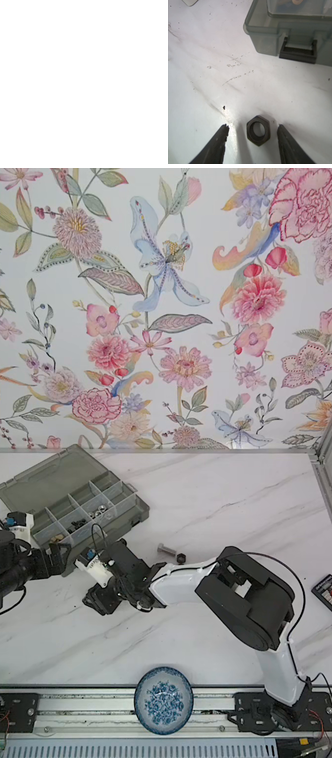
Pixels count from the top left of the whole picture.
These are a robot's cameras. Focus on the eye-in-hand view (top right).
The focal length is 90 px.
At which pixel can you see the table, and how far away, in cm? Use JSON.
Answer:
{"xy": [194, 85], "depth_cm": 14.8}

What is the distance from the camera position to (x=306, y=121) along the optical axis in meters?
0.096

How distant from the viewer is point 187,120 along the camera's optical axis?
136 mm

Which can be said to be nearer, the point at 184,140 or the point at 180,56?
the point at 184,140

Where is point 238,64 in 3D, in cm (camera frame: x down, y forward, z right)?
(-2.4, 13.5, -1.7)

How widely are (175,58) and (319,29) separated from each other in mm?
225

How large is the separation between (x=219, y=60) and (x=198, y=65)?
0.136ft

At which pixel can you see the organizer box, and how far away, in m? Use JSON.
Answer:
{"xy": [322, 32], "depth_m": 0.066}

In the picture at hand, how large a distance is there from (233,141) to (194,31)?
7.84 inches

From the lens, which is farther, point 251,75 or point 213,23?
point 213,23

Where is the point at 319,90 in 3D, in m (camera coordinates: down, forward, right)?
(0.009, 0.099, 0.075)

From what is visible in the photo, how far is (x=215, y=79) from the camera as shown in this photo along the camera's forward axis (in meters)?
0.140

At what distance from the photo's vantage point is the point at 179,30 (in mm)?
198

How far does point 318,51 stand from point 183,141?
190 millimetres

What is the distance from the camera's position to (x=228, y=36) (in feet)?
0.504

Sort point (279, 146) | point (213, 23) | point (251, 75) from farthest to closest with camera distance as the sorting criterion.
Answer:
point (213, 23) > point (251, 75) > point (279, 146)

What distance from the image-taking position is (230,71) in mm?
136

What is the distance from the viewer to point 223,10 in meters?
0.175

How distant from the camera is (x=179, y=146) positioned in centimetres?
12.9

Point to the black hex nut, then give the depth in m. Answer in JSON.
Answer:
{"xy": [258, 130], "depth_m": 0.106}
